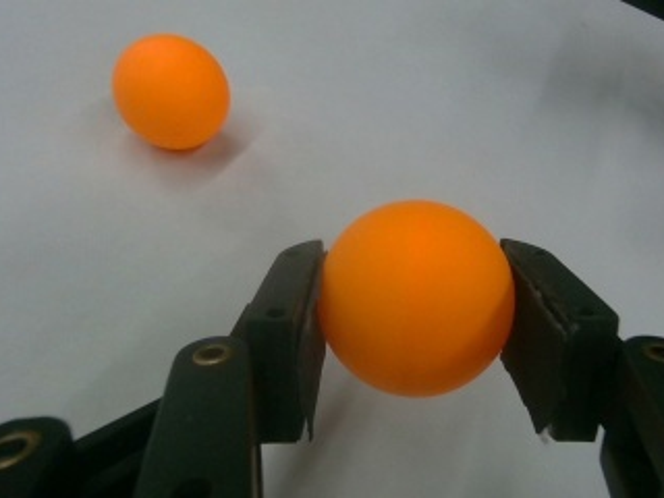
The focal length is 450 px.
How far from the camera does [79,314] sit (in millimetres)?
138

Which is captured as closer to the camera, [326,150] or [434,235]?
[434,235]

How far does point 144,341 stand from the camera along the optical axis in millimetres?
136

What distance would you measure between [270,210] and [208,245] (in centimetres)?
2.7

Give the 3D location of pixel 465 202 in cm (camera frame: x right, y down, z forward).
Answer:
(5.9, -2.0, 19.3)

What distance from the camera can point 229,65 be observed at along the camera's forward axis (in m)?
0.222

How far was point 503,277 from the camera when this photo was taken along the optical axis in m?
0.073

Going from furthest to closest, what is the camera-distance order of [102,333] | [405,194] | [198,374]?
1. [405,194]
2. [102,333]
3. [198,374]

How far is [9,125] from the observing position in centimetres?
17.7

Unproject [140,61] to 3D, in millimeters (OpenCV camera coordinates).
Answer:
(-64, -63, 155)

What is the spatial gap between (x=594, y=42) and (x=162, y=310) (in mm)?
349

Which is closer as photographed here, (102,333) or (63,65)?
(102,333)

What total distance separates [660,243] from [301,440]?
7.45 inches

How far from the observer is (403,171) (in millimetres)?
198

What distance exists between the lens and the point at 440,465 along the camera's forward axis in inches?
5.03

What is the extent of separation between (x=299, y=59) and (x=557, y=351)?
0.212 metres

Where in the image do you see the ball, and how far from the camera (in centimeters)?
(171, 92), 15.6 centimeters

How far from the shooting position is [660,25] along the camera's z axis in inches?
14.51
